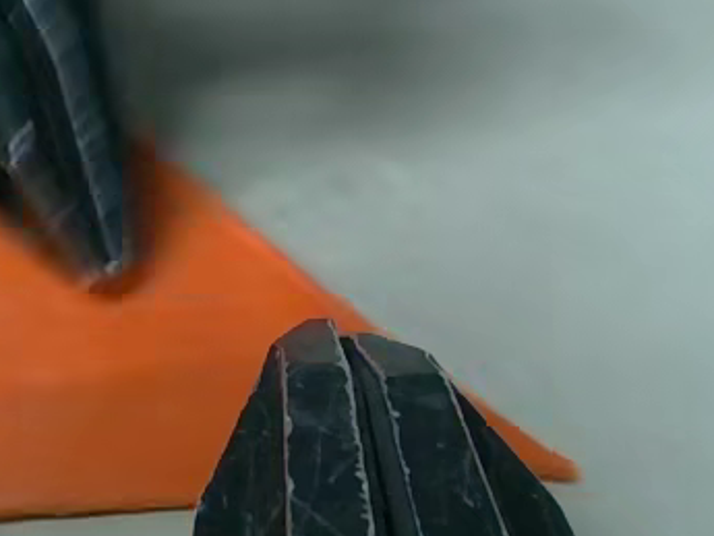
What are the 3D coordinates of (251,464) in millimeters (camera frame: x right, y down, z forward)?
(-9, 17, 68)

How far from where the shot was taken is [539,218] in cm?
12.8

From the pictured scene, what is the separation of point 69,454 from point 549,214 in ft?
0.26

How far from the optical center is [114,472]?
93 mm

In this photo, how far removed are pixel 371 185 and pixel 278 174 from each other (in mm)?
14

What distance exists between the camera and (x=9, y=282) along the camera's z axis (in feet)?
0.34

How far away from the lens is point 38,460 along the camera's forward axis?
92mm

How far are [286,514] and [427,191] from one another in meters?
0.07

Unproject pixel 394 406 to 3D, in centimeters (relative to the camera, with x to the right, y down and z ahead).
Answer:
(0.3, 1.2, 7.3)

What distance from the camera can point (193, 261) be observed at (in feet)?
0.37

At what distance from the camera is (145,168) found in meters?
0.12

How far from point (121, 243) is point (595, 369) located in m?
0.07

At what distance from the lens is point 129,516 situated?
9.0 centimetres

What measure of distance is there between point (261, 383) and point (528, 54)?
0.311ft

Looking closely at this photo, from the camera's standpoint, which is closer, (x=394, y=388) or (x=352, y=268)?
(x=394, y=388)

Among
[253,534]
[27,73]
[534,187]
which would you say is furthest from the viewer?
[534,187]

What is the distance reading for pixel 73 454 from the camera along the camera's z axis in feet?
0.31

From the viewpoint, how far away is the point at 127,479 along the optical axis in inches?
3.66

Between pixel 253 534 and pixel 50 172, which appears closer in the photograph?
pixel 253 534

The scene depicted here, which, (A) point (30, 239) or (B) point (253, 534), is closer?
(B) point (253, 534)

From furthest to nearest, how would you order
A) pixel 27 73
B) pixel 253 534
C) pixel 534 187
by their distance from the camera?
pixel 534 187, pixel 27 73, pixel 253 534

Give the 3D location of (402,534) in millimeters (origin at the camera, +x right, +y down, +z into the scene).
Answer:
(3, 21, 63)
